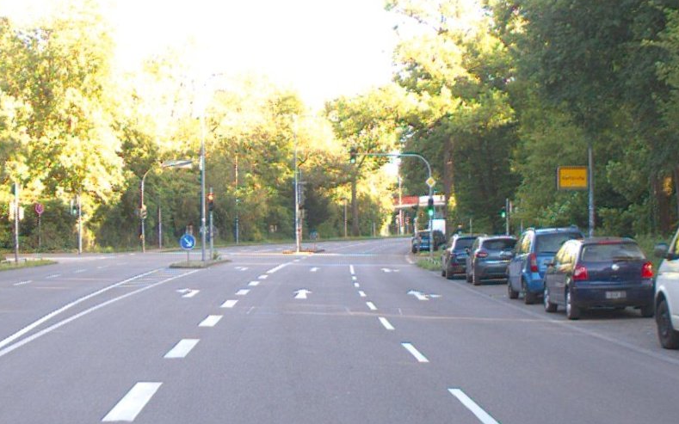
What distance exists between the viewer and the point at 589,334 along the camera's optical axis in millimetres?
21745

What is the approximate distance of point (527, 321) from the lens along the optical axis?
25245mm

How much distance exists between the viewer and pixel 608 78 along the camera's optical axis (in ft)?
139

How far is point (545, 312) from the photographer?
2810 centimetres

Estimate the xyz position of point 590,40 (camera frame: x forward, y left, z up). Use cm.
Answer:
(4129, -737, 480)

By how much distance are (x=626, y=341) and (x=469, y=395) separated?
7809 millimetres

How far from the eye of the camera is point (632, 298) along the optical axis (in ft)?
85.6

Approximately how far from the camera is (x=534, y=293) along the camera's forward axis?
104ft

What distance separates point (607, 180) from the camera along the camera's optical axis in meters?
53.7

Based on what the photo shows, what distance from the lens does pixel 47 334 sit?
20.8 m

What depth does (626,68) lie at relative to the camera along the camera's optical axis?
4118cm

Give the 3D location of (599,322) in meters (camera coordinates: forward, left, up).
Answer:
(25.03, -4.64, -1.88)

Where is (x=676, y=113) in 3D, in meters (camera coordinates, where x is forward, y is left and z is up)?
(36.31, -8.70, 2.42)

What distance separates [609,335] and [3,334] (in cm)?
928
